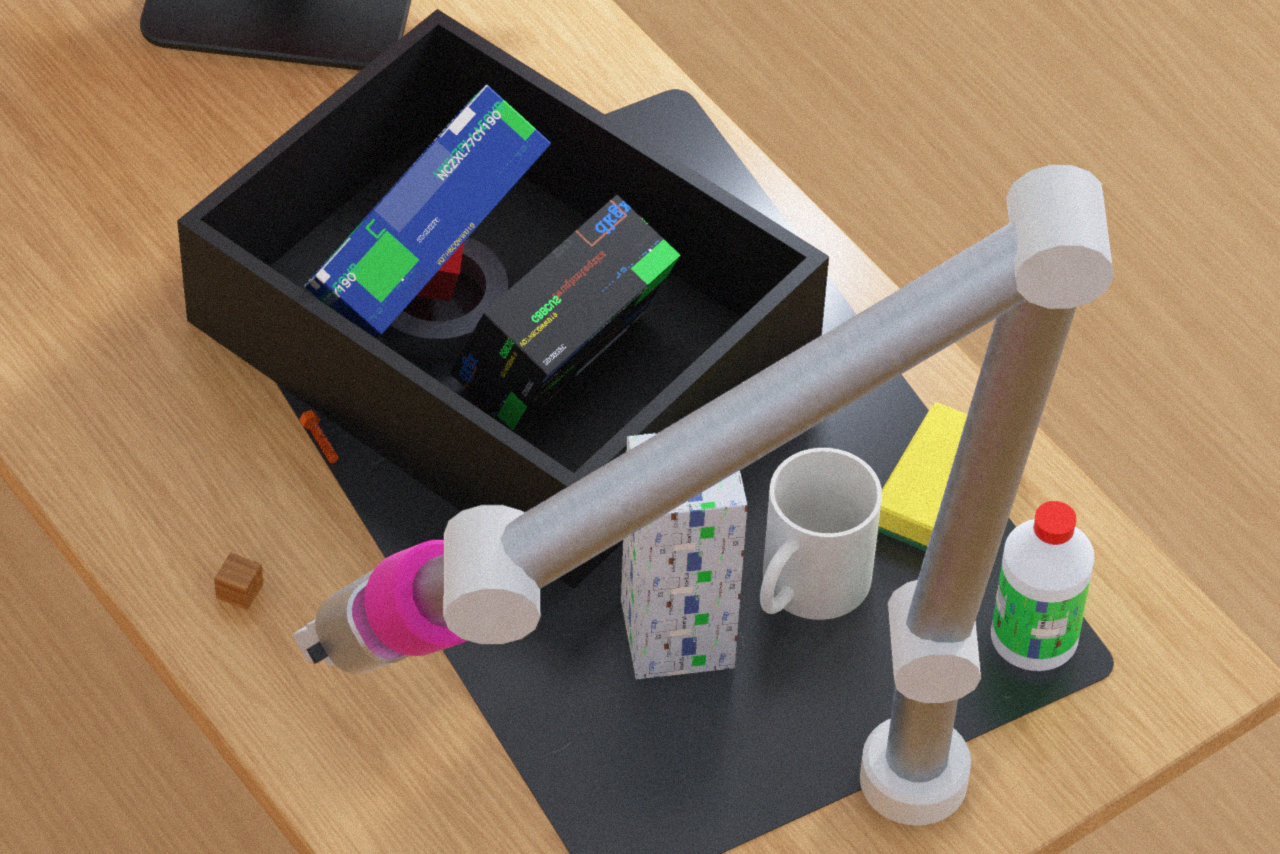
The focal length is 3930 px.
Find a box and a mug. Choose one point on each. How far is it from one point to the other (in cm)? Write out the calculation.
Box: pixel (686, 583), depth ≈ 281.2 cm
Mug: pixel (820, 534), depth ≈ 285.6 cm
Offset across the image ≈ 10.4 cm
Depth offset = 285.6 - 281.2 = 4.4 cm
Total distance = sqrt(offset across the image^2 + depth offset^2) = sqrt(10.4^2 + 4.4^2) = 11.3 cm
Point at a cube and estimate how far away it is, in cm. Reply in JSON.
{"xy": [238, 581], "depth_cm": 291.4}
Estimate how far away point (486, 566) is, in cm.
241.4
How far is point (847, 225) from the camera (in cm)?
428.9
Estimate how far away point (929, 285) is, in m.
2.375
